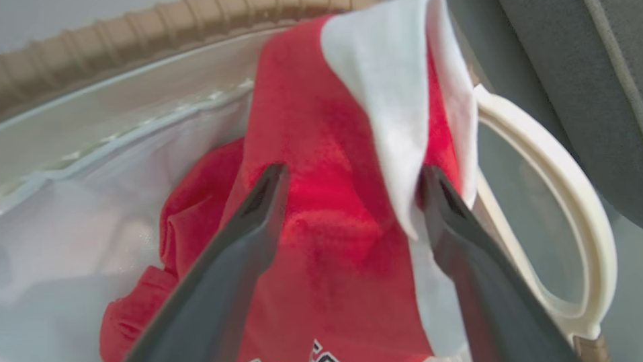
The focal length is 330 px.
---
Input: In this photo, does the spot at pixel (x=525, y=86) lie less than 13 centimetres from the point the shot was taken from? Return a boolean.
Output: false
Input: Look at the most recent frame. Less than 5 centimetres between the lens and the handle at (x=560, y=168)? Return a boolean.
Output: false
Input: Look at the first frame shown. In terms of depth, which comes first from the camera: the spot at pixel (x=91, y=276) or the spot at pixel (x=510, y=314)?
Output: the spot at pixel (x=510, y=314)
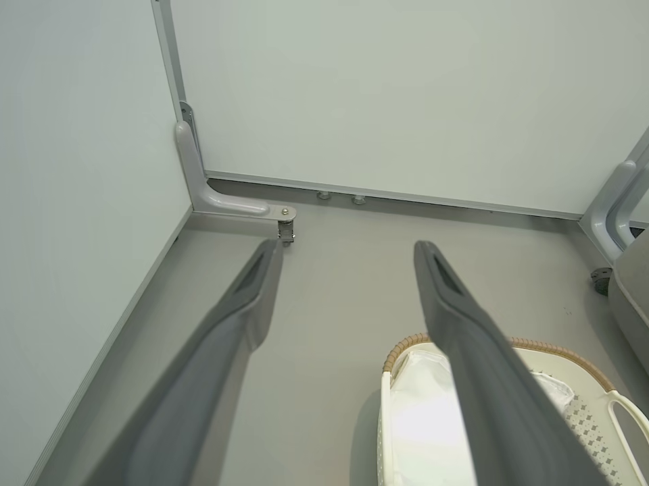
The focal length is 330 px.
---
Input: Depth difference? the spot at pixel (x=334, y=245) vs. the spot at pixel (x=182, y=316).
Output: approx. 15.0 centimetres
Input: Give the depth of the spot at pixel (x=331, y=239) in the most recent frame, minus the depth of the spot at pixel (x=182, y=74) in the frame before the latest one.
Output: 65.8 centimetres
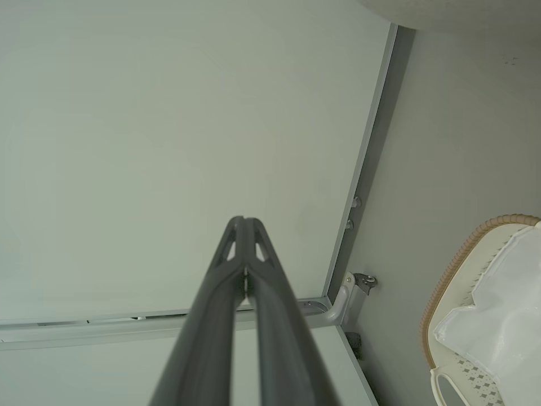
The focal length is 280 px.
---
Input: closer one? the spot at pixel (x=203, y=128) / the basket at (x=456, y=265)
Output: the basket at (x=456, y=265)
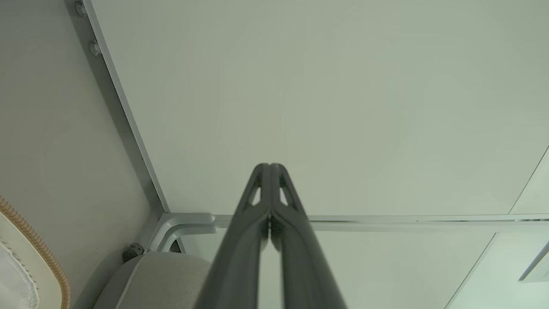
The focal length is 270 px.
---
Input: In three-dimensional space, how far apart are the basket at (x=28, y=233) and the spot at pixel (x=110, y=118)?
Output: approx. 45.4 centimetres
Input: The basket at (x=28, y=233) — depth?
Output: approx. 33.5 centimetres
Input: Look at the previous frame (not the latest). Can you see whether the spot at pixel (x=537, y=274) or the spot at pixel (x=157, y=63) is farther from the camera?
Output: the spot at pixel (x=157, y=63)
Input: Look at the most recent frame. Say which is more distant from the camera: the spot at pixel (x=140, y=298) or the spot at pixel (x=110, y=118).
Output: the spot at pixel (x=110, y=118)
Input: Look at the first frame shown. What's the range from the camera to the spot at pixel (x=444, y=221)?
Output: approx. 8.1 centimetres
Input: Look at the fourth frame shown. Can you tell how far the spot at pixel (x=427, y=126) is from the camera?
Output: approx. 66.7 centimetres
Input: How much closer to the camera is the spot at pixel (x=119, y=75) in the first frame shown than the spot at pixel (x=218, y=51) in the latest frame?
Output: 51.3 centimetres
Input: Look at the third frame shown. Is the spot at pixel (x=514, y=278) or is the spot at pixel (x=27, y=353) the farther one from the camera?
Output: the spot at pixel (x=27, y=353)
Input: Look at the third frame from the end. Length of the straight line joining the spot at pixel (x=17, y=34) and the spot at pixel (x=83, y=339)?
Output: approx. 32.7 centimetres
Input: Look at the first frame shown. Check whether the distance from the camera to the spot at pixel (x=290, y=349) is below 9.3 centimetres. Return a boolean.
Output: false
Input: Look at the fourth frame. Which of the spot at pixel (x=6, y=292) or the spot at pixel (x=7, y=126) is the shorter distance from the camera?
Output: the spot at pixel (x=6, y=292)
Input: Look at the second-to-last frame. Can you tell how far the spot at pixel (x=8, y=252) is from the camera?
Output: approx. 67.7 centimetres
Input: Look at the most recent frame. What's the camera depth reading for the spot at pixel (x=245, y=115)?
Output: approx. 68.3 centimetres
